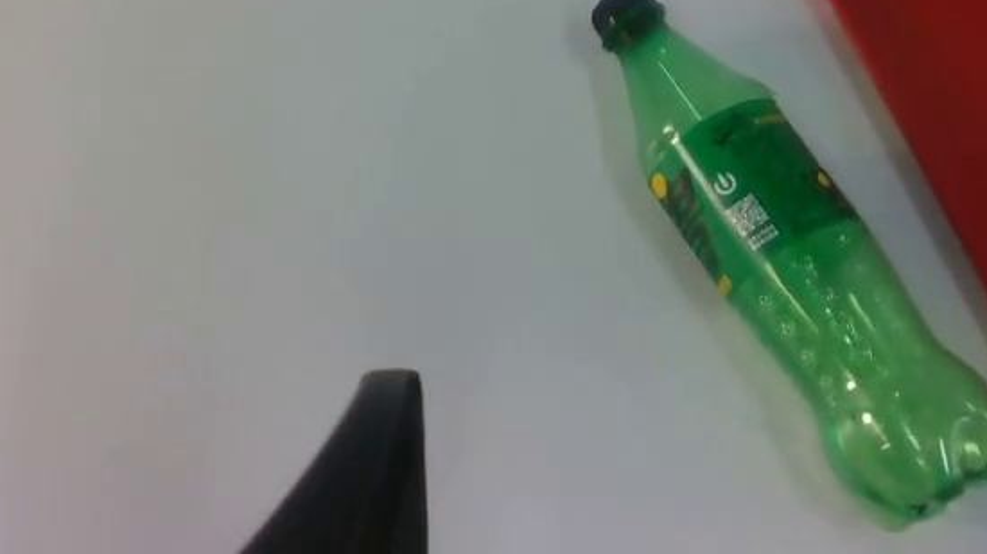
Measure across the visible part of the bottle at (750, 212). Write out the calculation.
Physical size ≈ 23.9 cm
Edge pixels: (598, 7), (959, 492)
Size in the image = √((959 − 598)² + (492 − 7)²) = 605 px
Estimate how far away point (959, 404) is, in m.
0.378
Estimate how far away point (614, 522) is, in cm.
40.7
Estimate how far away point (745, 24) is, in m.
0.521
